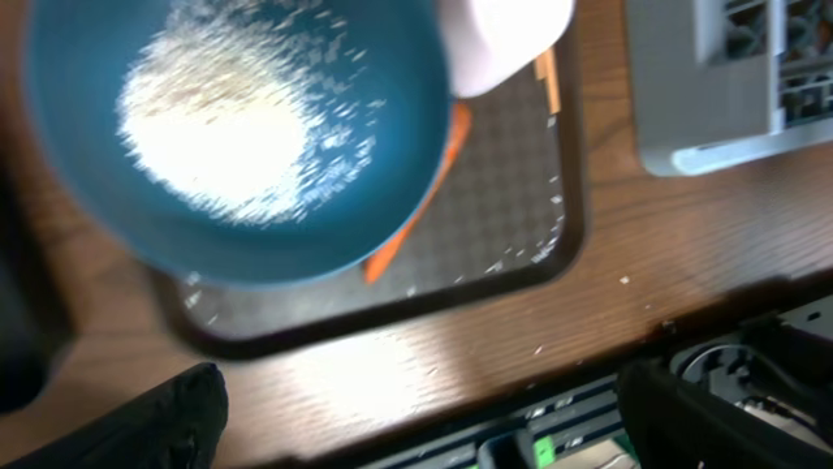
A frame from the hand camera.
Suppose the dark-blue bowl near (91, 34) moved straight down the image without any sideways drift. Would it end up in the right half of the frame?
no
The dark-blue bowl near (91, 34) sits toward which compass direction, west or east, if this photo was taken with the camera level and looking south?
east
